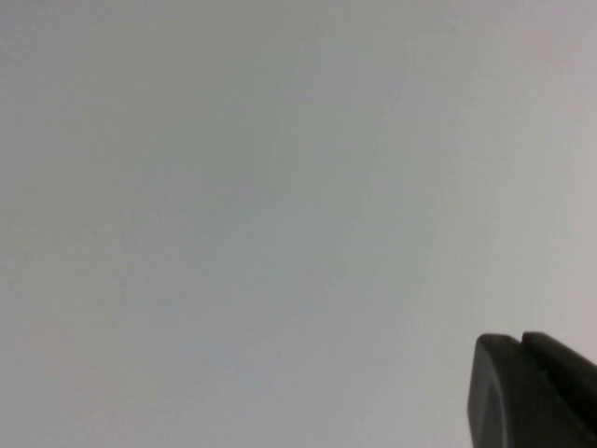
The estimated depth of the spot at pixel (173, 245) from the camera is 0.484 m.
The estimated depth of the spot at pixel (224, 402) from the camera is 0.517 m.
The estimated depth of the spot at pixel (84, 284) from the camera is 0.484 m.
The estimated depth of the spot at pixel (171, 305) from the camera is 0.494 m.
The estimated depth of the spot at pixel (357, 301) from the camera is 0.508 m.
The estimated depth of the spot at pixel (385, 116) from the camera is 0.475 m.
